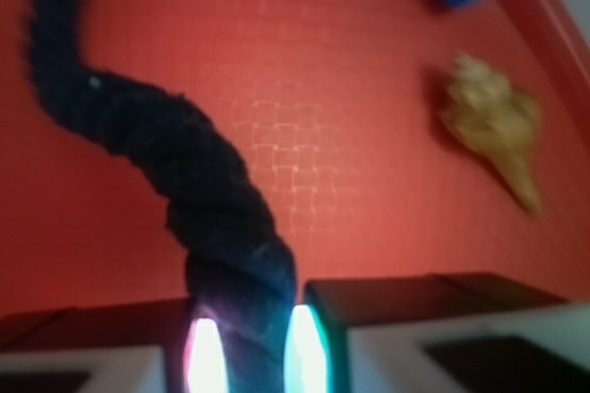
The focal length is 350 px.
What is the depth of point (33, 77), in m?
0.120
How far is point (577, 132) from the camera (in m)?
0.152
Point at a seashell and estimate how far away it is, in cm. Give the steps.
Position in the image: (495, 123)
Opposite edges: (478, 153), (533, 99)
Size in the image = √((533 - 478)² + (153 - 99)²) = 77 px
Real size ≈ 2.7 cm
Depth = focal length · real size / size in the image = 350 · 2.7 / 77 = 12.3 cm
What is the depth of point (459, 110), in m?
0.127
